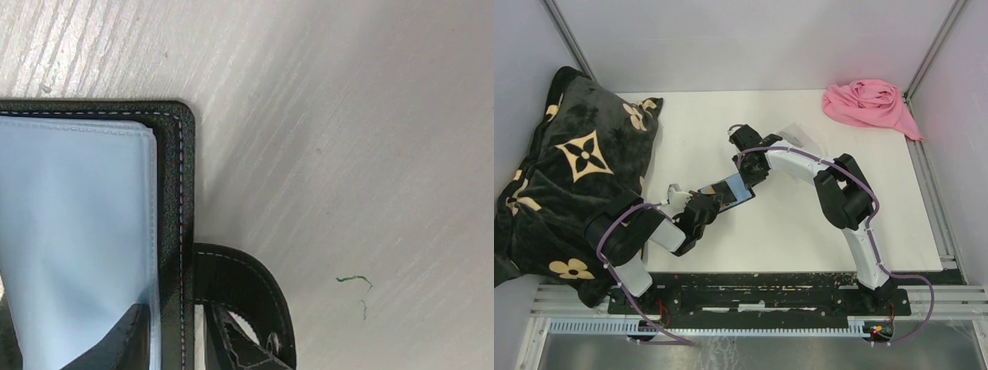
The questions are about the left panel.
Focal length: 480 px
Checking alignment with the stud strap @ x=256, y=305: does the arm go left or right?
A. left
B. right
B.
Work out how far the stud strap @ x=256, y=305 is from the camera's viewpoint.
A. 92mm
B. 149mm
B.
